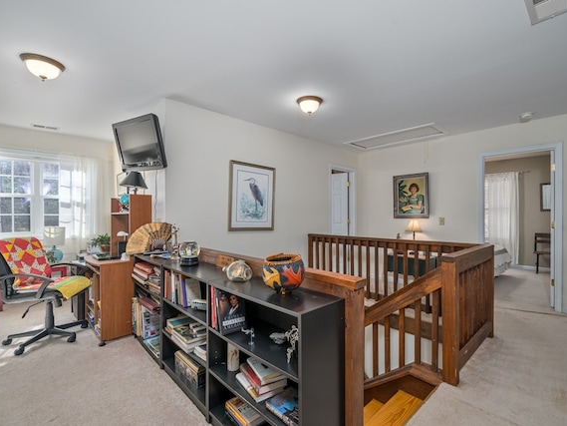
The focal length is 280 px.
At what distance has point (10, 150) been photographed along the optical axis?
427 cm

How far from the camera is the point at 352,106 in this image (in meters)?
3.30

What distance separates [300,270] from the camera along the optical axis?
1.47m

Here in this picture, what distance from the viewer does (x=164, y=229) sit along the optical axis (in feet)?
10.1

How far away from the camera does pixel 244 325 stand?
1755mm

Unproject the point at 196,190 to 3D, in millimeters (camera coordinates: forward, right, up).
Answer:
(3434, -1042, 277)

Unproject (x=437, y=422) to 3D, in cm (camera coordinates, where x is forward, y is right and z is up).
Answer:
(161, 91, -122)

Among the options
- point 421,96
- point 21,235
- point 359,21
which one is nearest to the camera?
point 359,21

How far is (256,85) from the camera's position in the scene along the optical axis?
9.22 feet

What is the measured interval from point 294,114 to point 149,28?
6.35ft

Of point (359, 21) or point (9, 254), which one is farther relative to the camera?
point (9, 254)

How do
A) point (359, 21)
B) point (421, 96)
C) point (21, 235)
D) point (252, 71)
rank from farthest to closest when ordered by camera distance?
point (21, 235), point (421, 96), point (252, 71), point (359, 21)

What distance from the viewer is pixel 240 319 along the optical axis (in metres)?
1.74

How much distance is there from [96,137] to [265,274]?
4.71 m

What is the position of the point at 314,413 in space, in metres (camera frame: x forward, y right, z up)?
(1.25, 0.14, -0.90)

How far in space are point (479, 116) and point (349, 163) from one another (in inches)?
89.6

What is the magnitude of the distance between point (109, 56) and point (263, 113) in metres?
1.70

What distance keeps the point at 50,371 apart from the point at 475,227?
5327mm

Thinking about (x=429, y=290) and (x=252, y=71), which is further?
(x=252, y=71)

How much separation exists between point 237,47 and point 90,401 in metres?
2.78

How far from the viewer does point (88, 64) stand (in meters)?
2.48

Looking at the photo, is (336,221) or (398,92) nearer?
(398,92)

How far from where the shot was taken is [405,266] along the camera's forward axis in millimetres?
3338
